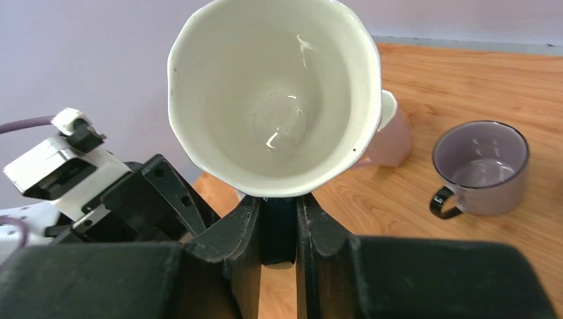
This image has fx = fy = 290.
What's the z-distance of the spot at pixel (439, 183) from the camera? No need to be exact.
It's about 41 cm away.
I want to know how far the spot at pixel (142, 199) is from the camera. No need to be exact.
24 cm, roughly.
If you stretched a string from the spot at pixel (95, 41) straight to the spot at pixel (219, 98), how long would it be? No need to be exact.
Roughly 64 cm.
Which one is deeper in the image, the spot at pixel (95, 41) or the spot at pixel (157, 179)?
I think the spot at pixel (95, 41).
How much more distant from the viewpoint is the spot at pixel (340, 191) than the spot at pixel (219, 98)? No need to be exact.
by 37 cm
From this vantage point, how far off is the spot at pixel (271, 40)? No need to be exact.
That's 12 cm.
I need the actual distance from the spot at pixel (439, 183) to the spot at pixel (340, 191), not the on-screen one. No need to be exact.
It's about 15 cm.
